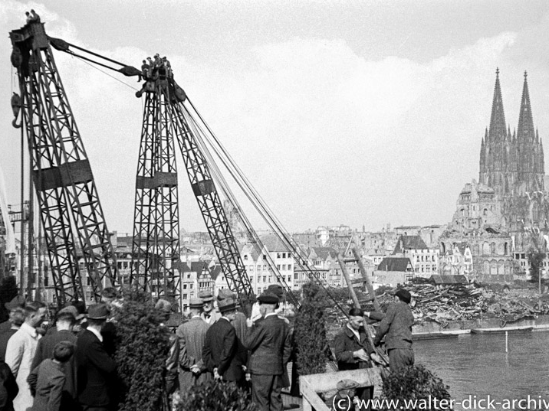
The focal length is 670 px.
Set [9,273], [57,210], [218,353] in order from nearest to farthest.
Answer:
[218,353]
[57,210]
[9,273]

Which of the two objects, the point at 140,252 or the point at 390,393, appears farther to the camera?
the point at 140,252

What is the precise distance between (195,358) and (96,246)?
1397 cm

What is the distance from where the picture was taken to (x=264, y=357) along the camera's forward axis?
6.16m

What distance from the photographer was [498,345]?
5819 cm

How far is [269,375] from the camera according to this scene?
6149mm

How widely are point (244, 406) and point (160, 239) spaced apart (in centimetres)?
2659

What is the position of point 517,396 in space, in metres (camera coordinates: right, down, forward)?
(12.53, 9.86, 34.41)

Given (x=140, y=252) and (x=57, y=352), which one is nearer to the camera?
(x=57, y=352)

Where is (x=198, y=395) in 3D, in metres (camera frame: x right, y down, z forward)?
(-0.46, 1.17, 4.15)

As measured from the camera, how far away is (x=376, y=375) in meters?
6.04

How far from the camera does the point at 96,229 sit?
20.6m

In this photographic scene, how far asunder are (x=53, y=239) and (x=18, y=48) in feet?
17.6

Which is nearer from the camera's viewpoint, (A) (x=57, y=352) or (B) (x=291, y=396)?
(A) (x=57, y=352)

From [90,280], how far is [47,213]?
2860mm

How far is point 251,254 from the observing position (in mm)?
72809

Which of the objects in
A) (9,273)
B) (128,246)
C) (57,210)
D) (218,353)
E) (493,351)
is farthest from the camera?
(128,246)

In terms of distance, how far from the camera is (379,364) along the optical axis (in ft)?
21.9

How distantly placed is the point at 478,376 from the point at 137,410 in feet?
131

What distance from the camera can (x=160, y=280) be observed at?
31.9 metres

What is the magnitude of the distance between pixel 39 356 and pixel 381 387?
294cm

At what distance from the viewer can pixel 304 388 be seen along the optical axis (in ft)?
18.2

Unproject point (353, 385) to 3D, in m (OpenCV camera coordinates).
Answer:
(0.69, 1.57, 5.85)
